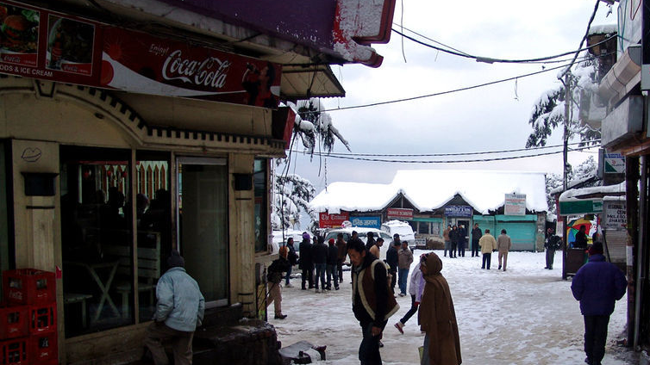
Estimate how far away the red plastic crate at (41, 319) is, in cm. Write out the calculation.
Opposite edges: (40, 305), (40, 335)
Physical size ≈ 28.1 cm
Size in pixels = 335 - 305 = 30 px
Focal length ≈ 580 px
Distance = focal length × physical size / size in pixels = 580 × 28.1 / 30 = 543.3 cm
